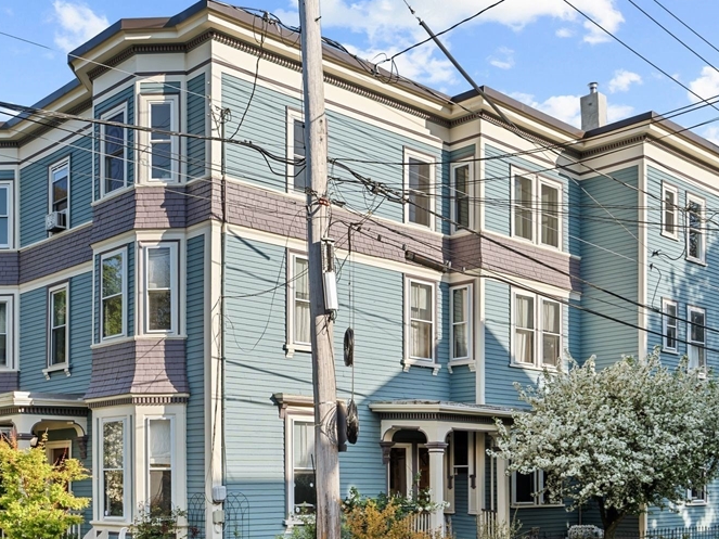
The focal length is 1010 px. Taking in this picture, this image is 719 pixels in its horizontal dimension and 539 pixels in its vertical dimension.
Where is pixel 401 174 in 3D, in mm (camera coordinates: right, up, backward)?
(999, 2260, -24163)

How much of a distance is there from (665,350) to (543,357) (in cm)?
412

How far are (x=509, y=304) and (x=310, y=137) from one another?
1197 cm

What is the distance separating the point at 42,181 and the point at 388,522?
12.7 meters

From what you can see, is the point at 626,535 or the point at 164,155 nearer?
the point at 164,155

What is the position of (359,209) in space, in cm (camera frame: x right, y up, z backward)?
(0, 134, -2294)

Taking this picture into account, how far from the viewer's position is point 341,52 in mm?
22754

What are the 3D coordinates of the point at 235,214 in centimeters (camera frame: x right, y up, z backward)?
(-248, 111, -2025)

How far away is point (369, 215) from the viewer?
2120 cm

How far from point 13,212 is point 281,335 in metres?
9.28

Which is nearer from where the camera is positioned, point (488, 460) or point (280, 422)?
point (280, 422)

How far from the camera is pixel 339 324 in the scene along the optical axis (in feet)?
73.4

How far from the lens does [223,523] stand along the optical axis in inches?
740

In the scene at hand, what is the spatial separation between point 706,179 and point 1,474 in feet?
74.8

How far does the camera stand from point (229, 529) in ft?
62.3

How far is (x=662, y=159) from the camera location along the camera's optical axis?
28.4 m

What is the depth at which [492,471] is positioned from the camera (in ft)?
80.3

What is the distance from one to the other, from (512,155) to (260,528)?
37.2 feet

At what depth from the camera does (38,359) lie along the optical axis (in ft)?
80.7

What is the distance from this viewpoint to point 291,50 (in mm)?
21322
